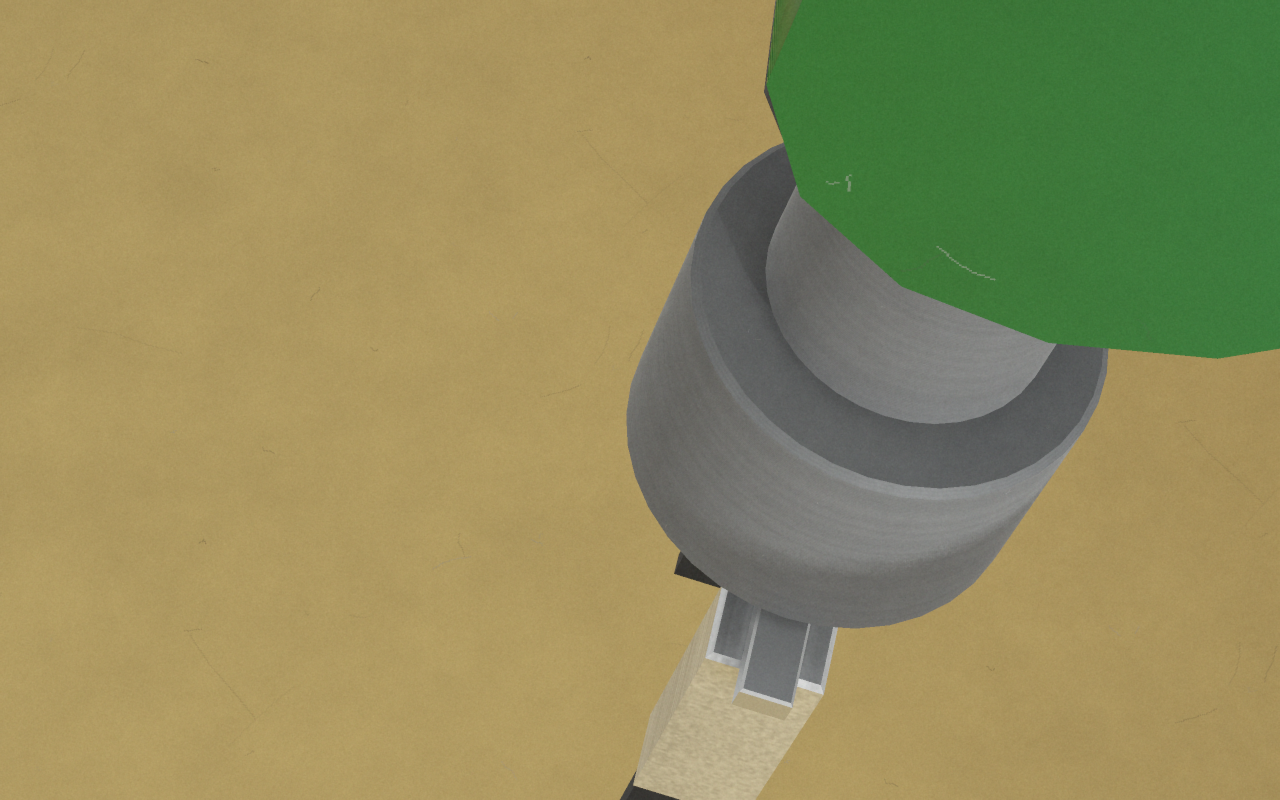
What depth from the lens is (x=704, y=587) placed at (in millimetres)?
1701

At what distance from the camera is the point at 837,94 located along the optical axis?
0.396m

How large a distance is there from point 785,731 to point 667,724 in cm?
2.1

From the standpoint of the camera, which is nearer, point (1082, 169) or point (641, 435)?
point (1082, 169)

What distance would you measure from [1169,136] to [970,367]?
107 millimetres

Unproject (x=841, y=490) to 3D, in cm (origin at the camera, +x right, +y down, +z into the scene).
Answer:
(3.1, 1.4, 51.2)

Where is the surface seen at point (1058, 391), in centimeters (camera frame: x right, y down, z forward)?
(6.6, -0.1, 52.5)

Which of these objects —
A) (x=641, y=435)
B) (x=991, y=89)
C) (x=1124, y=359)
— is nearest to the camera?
(x=991, y=89)

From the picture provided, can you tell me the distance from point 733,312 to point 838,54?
0.132 m

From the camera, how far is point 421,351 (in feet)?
5.851

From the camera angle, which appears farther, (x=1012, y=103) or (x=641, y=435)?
(x=641, y=435)

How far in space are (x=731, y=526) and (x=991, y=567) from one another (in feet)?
3.891

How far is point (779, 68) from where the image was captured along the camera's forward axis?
393 mm

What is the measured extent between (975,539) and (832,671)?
3.771ft

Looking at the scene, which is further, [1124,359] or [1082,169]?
[1124,359]

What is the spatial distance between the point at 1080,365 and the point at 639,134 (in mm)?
1344

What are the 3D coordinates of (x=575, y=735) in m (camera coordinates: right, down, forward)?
(-0.032, 0.168, 1.655)

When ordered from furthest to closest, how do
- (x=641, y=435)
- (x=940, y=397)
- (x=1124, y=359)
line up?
1. (x=1124, y=359)
2. (x=641, y=435)
3. (x=940, y=397)

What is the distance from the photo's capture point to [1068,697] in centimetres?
166.4

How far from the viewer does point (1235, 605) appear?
1692 mm

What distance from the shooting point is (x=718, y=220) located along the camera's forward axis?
52.7cm

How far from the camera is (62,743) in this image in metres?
1.656

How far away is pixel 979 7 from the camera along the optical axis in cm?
38.0
